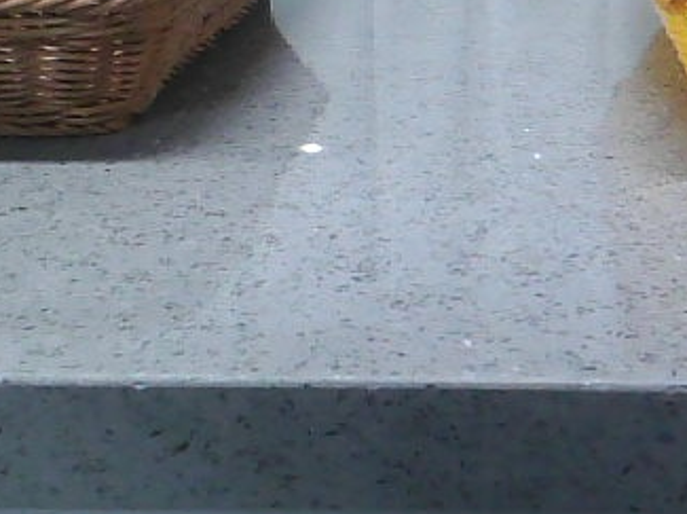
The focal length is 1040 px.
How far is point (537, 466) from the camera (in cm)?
26.0
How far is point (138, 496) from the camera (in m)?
0.27
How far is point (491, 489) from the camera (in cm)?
26.3
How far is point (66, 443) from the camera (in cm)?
26.0
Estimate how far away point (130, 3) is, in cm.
35.8
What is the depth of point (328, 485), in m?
0.26
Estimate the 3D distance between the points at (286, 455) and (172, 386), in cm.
3.3
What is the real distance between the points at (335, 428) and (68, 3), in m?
0.19
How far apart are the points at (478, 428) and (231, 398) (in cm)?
6.1
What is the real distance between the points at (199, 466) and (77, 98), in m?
0.19
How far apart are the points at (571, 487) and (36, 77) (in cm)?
25.4
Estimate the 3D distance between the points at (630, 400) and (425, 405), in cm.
5.0
